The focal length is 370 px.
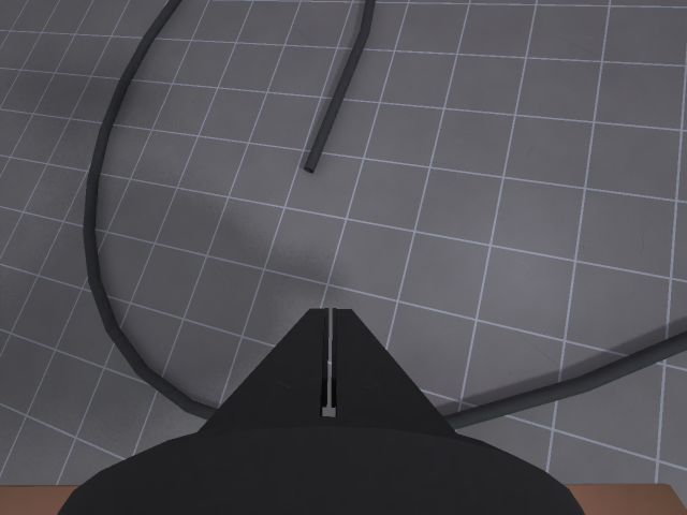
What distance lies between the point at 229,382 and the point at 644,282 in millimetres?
194

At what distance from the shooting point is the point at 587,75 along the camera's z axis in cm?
18.9

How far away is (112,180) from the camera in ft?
0.776

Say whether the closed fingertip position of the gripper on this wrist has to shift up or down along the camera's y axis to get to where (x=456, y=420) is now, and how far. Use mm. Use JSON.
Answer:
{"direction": "down", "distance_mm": 48}

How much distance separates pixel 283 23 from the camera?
24.4 cm

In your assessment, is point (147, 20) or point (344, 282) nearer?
point (344, 282)

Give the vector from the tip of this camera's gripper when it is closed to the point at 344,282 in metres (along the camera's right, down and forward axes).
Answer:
(0.004, -0.007, 0.075)

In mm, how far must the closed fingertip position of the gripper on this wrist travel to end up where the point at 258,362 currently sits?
89

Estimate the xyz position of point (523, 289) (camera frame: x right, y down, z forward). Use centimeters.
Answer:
(8.1, 1.4, 16.7)

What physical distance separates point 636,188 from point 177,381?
239 millimetres

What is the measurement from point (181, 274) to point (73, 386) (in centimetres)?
8.3

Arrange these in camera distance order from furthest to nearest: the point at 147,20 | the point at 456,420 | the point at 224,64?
the point at 147,20, the point at 224,64, the point at 456,420

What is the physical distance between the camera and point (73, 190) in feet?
0.792

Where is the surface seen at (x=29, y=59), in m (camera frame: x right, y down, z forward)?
(-0.247, -0.156, 0.290)

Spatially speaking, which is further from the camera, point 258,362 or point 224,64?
point 224,64

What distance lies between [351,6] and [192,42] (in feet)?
0.369

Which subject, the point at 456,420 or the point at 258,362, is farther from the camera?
the point at 258,362

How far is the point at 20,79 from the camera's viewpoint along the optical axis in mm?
285

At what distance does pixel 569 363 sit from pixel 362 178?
129 mm

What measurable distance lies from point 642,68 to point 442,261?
14.0 cm

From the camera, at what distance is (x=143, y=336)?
0.200 metres

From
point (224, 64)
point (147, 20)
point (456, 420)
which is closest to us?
point (456, 420)

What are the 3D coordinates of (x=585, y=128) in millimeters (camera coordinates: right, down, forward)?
(119, -64, 181)

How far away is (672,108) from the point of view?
0.575 ft

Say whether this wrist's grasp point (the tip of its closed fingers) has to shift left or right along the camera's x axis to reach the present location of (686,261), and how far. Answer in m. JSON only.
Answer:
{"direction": "right", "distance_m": 0.149}

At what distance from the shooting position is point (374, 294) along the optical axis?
18.0cm

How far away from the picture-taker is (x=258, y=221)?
0.205 m
